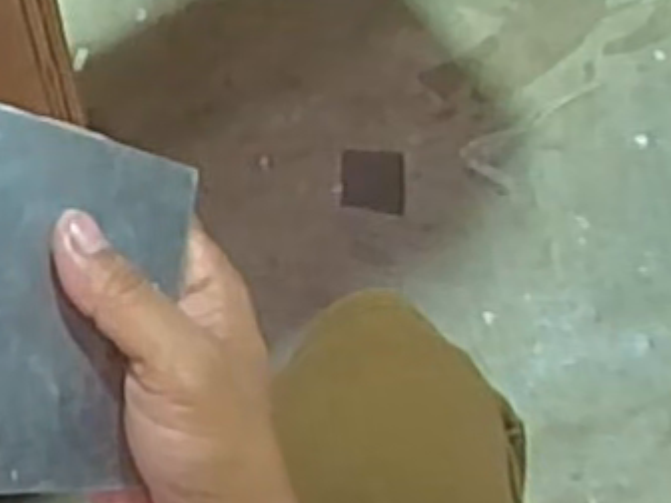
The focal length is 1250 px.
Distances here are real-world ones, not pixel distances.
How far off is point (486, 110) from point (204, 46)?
0.835ft

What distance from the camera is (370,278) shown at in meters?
1.018

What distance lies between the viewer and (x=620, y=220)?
1.107 m

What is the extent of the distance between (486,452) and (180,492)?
0.519 feet

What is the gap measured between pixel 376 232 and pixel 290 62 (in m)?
0.171

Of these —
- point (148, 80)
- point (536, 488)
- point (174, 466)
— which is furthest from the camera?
point (148, 80)

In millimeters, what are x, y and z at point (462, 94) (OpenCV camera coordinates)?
(110, -137, 1095)

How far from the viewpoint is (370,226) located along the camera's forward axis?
1054mm

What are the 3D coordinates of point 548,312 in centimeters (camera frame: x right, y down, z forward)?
(17.2, 4.9, 104.1)

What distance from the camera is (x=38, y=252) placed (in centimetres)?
37.5

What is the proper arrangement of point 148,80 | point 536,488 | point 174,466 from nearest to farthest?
point 174,466
point 536,488
point 148,80

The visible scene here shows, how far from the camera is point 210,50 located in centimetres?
107.9

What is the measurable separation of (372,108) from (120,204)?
28.31 inches

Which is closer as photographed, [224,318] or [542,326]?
[224,318]

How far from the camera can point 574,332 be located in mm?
1035

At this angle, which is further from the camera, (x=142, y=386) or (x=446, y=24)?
(x=446, y=24)

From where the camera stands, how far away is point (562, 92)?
111.7 cm

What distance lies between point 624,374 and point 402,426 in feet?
1.933

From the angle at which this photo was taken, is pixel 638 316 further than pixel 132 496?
Yes

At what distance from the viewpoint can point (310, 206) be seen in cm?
105.2

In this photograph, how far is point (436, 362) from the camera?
48.2 cm

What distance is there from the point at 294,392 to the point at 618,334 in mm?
616

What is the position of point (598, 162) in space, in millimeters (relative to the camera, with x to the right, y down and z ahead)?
(227, -78, 1109)
